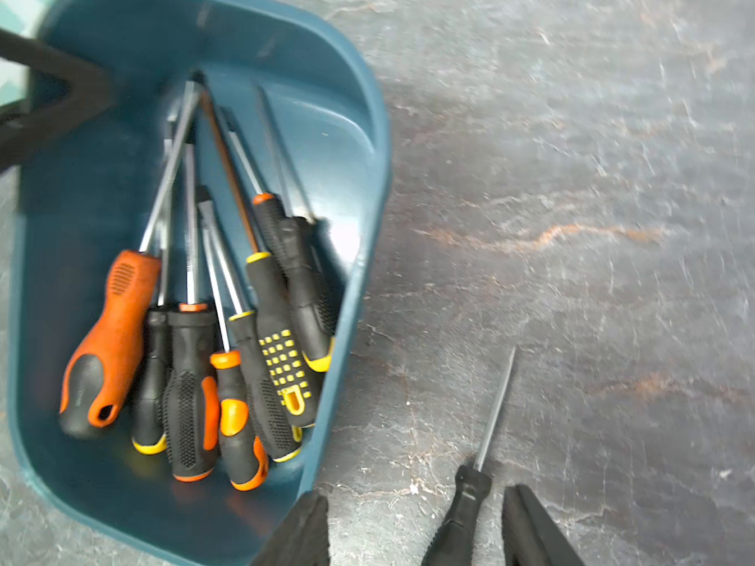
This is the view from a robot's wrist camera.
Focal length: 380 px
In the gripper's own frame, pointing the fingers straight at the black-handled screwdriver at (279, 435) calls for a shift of 2.9 in left and 2.5 in down.
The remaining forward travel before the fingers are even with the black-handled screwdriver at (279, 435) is 3.6 in.
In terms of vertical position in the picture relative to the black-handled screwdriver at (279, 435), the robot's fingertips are further down.
